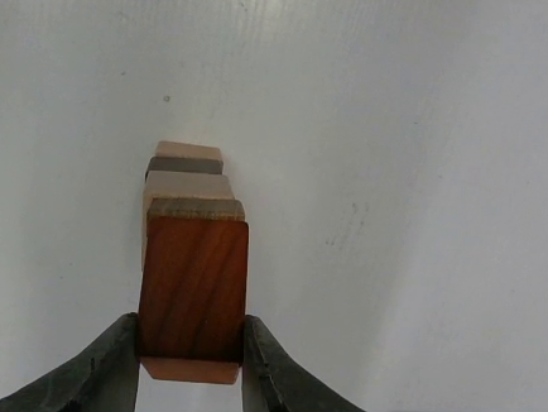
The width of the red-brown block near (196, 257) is 3.0 cm.
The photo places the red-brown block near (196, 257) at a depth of 14.3 cm.
